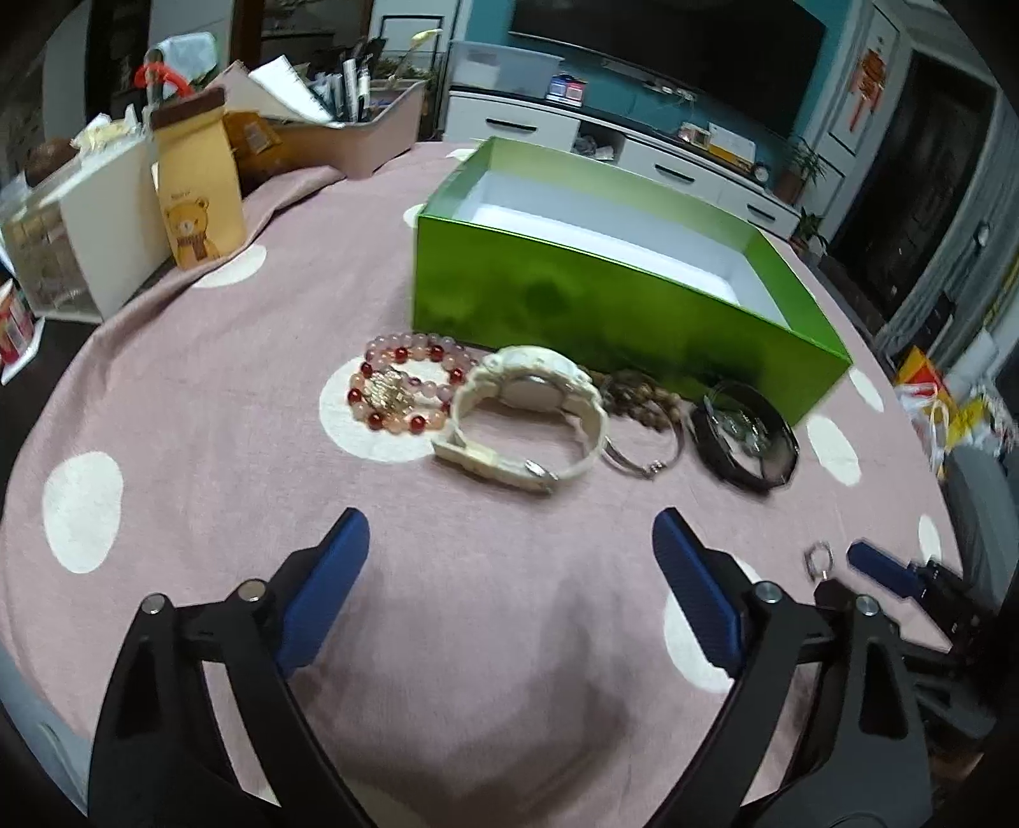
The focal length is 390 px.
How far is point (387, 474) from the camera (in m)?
0.162
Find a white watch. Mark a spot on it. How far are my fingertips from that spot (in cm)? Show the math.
Where the fingertips would meet: pixel (509, 506), depth ≈ 13.1 cm
White watch: pixel (528, 378), depth ≈ 17.1 cm
Forward = object depth - fingertip depth = 17.1 - 13.1 = 4.0 cm
Right of the fingertips ≈ 0.9 cm
Down from the fingertips ≈ -4.6 cm
Distance = √(forward² + right² + down²) = √(4.0² + 0.9² + (-4.6)²) = 6.2 cm
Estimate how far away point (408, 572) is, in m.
0.137
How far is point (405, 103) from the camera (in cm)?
35.7
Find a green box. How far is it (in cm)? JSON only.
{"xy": [493, 286], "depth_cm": 18.6}
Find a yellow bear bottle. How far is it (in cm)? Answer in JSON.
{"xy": [199, 220], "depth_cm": 19.5}
